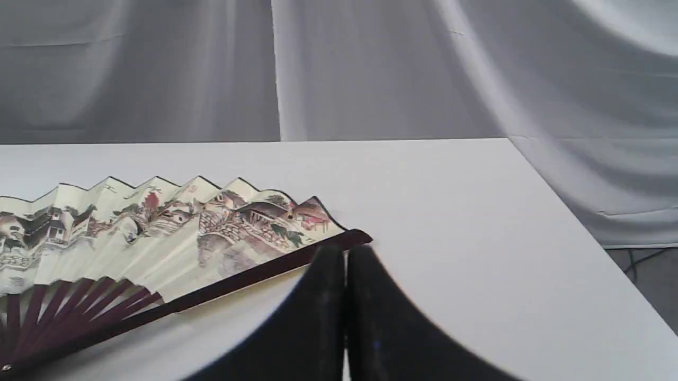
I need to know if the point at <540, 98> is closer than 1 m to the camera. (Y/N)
N

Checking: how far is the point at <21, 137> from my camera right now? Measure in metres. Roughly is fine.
1.4 m

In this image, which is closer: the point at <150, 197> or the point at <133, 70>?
The point at <150, 197>

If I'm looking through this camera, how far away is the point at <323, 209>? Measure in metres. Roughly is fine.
0.5 m

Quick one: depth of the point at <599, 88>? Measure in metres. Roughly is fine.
1.5 m

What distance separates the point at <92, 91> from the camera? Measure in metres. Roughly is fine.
1.3 m

